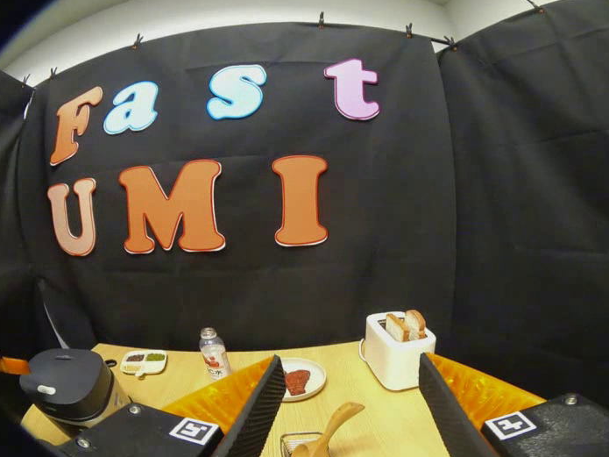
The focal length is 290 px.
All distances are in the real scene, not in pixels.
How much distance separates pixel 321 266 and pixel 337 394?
455 millimetres

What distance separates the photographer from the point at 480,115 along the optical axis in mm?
783

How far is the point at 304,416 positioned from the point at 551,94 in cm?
117.2

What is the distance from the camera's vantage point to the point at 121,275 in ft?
2.697

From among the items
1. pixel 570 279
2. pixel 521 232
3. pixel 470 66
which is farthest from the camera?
pixel 470 66

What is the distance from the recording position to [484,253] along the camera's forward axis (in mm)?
791

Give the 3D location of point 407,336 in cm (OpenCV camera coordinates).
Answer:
(21.5, 26.5, 53.1)

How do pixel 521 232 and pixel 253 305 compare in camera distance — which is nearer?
pixel 521 232

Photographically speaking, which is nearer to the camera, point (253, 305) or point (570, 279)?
point (570, 279)

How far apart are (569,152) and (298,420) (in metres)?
1.019

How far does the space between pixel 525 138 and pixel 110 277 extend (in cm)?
147.3

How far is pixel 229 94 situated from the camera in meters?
0.819

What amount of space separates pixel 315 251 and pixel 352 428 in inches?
23.47

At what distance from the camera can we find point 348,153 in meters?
0.874

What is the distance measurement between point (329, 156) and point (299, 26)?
0.645 metres

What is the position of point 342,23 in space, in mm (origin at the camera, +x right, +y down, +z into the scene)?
(109, -973, 865)

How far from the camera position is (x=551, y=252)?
542 mm

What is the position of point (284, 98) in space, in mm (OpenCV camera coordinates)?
(-81, -486, 841)

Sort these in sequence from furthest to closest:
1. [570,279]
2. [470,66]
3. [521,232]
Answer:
[470,66]
[521,232]
[570,279]

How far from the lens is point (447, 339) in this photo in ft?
3.106

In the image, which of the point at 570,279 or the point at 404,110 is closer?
the point at 570,279

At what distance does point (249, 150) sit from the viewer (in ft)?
2.754

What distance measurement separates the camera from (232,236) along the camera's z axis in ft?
2.808
